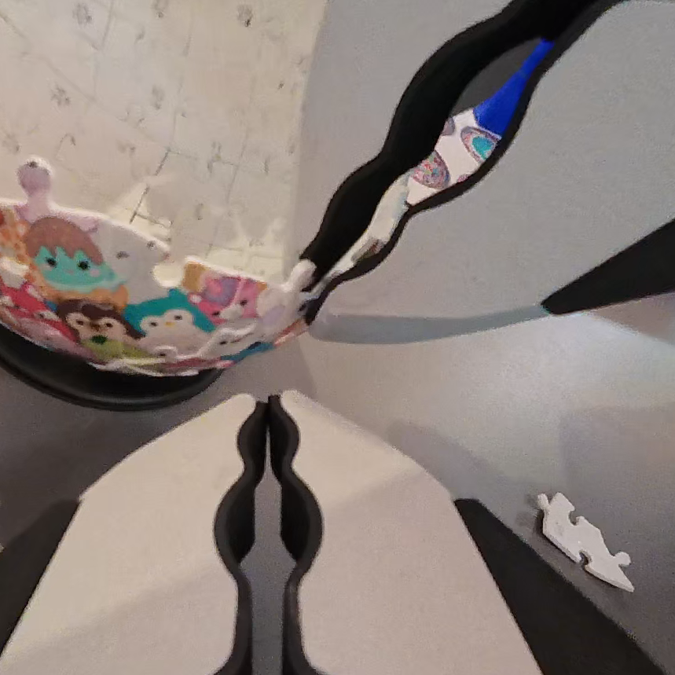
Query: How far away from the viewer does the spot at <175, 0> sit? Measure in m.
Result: That's 0.204 m.
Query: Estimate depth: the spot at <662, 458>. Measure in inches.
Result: Roughly 12.3 in from the viewpoint.
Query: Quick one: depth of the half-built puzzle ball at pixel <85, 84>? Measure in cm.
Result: That's 20.4 cm.
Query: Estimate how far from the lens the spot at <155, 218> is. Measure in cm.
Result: That's 22.1 cm.
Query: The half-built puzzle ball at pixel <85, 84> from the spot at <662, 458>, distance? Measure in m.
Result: It comes to 0.289 m.
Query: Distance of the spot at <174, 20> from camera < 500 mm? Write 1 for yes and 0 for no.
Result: 1
